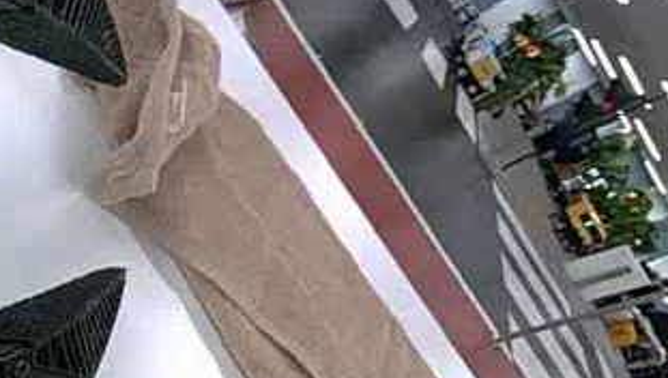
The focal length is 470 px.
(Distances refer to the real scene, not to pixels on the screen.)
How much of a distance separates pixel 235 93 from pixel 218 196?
0.151 meters

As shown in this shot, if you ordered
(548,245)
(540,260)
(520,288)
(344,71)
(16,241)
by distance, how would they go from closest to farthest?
(16,241) < (344,71) < (520,288) < (540,260) < (548,245)

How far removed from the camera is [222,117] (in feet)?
1.207

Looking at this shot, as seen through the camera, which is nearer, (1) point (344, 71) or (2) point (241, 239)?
(2) point (241, 239)

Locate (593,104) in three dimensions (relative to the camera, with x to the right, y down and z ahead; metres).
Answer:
(3.269, -1.078, 6.077)

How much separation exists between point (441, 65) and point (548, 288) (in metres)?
3.708

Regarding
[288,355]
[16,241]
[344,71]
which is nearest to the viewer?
[16,241]

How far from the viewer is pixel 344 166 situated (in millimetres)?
2636

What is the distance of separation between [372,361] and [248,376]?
15.6 cm

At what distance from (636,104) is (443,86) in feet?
7.650

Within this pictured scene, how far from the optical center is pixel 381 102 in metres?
3.858

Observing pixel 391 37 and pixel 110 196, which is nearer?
pixel 110 196

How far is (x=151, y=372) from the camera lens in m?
0.254

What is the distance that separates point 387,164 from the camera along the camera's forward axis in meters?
3.283

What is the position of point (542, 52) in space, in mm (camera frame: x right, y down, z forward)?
(3721, -2458, 8549)

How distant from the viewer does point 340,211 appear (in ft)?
1.645

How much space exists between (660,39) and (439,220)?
5279mm

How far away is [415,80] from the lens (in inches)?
212.66

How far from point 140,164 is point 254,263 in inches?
4.14

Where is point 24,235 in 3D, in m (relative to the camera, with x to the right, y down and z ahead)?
(-0.160, 0.024, 0.229)

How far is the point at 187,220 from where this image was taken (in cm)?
29.2

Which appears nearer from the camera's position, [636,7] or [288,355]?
[288,355]

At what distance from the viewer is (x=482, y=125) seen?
790.8 centimetres
